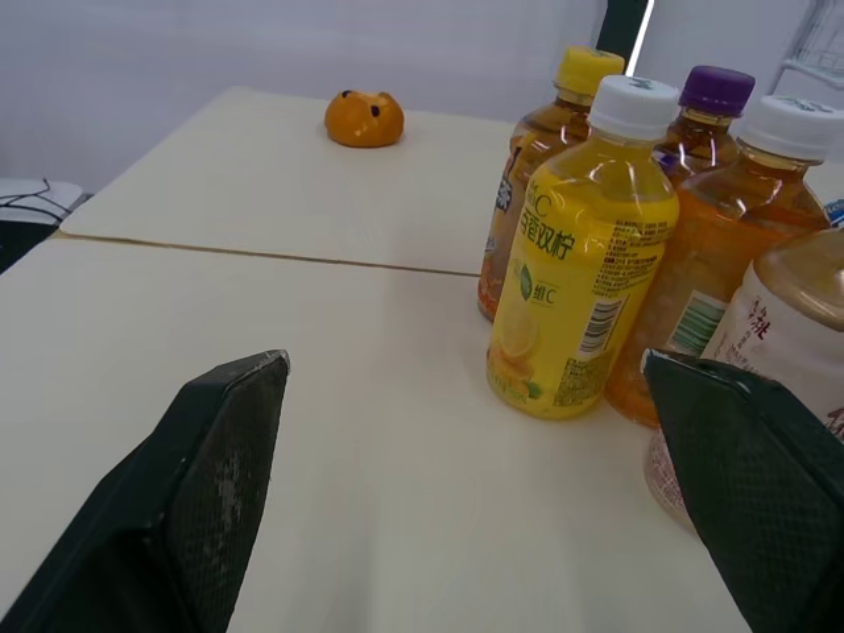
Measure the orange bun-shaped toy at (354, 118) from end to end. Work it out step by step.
Real span ≈ 8.1 cm
Endpoints: (325, 118), (402, 118)
Apparent span = 402 - 325 = 77 px
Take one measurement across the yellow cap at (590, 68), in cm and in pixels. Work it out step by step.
Real span ≈ 2.2 cm
Endpoints: (584, 93), (596, 50)
Apparent span = √((596 - 584)² + (93 - 50)²) = 45 px
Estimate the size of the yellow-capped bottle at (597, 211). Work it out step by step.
Real span ≈ 15.0 cm
Endpoints: (517, 406), (652, 81)
Apparent span = √((652 - 517)² + (406 - 81)²) = 352 px
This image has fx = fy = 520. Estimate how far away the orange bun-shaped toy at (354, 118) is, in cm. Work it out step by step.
Distance = focal length · real span / apparent span = 520 · 8.1 / 77 = 54.7 cm
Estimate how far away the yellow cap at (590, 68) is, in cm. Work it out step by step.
Distance = focal length · real span / apparent span = 520 · 2.2 / 45 = 25.4 cm
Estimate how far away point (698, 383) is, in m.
0.084
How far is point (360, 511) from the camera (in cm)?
20.9
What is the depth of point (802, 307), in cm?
15.4
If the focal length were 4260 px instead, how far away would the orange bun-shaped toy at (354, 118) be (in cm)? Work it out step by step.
Distance = focal length · real span / apparent span = 4260 · 8.1 / 77 = 448.1 cm
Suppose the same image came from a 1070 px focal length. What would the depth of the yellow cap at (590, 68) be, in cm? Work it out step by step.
Distance = focal length · real span / apparent span = 1070 · 2.2 / 45 = 52.3 cm
